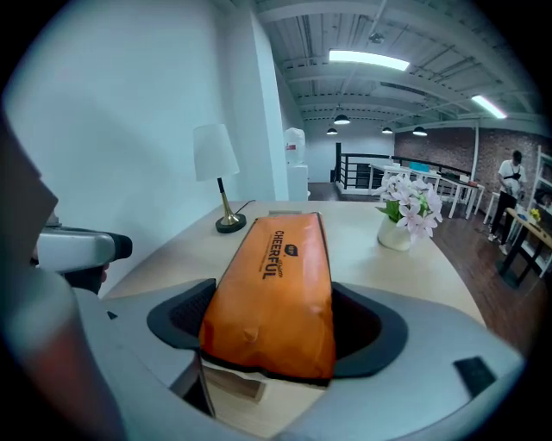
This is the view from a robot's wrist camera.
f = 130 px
greater camera distance (the spot at pixel (168, 274), the spot at pixel (196, 225)): the spot at pixel (196, 225)
closer one (the spot at pixel (265, 149), the spot at pixel (338, 272)): the spot at pixel (338, 272)
sensor-to-spot at pixel (324, 142) distance: 4.397 metres
larger camera distance the spot at pixel (260, 207) or the spot at pixel (241, 287): the spot at pixel (260, 207)
the spot at pixel (168, 274) → the spot at pixel (260, 207) length: 0.499 metres
